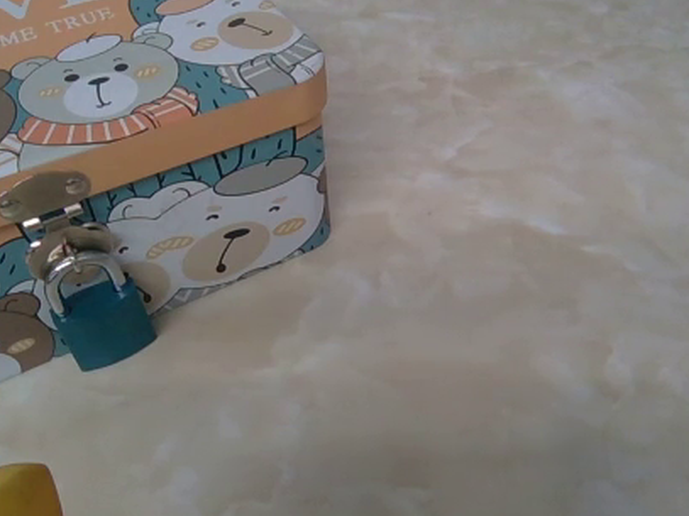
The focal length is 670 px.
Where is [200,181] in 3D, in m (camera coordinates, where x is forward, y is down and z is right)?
(0.197, -0.022, -0.042)

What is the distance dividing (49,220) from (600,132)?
0.723 ft

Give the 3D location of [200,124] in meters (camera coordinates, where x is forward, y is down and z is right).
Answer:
(0.181, -0.036, -0.039)

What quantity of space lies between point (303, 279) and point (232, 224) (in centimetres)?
3.4

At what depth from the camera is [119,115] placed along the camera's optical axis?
0.584ft

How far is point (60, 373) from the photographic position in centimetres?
21.2

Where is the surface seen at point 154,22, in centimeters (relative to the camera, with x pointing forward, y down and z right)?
(21.3, -7.5, -6.0)

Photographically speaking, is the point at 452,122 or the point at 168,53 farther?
the point at 452,122

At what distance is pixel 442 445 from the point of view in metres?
0.189

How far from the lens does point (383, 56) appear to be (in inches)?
13.06

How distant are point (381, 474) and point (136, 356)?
3.43 inches

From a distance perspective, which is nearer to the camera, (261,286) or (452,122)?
(261,286)

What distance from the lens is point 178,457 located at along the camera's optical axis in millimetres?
191

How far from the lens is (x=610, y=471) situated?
7.12 inches

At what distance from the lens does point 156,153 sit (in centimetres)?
18.1

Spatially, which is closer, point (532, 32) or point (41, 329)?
point (41, 329)

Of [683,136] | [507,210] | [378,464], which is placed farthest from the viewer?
[683,136]

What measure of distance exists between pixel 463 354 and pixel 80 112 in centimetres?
13.1

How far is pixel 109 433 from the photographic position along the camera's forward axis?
0.197m

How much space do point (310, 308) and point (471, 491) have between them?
79 mm

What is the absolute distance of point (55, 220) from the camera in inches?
7.10

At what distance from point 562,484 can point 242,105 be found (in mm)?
136

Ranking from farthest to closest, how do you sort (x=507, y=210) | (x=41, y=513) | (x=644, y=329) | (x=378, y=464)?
(x=507, y=210), (x=644, y=329), (x=378, y=464), (x=41, y=513)
